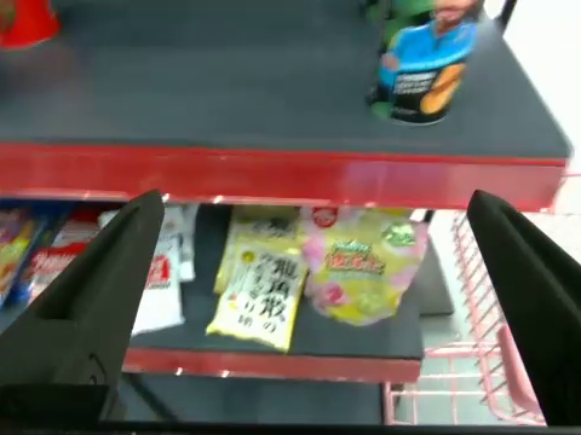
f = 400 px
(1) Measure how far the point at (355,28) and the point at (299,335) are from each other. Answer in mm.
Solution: 437 millimeters
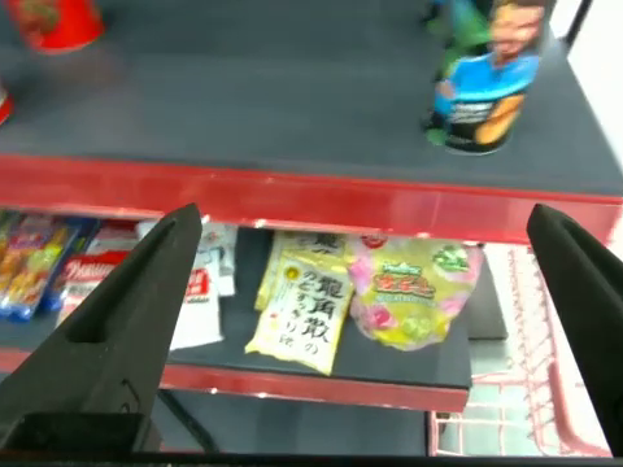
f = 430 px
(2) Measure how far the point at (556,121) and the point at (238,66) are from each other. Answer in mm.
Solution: 263 millimeters
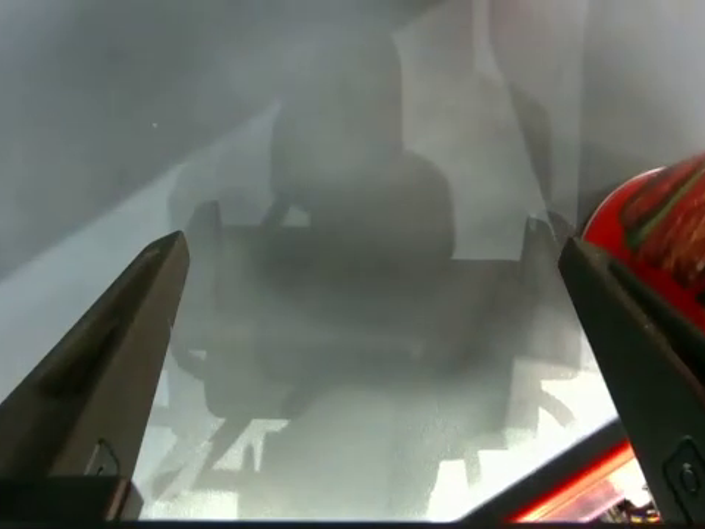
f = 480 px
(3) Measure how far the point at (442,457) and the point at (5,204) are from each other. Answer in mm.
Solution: 158 millimeters
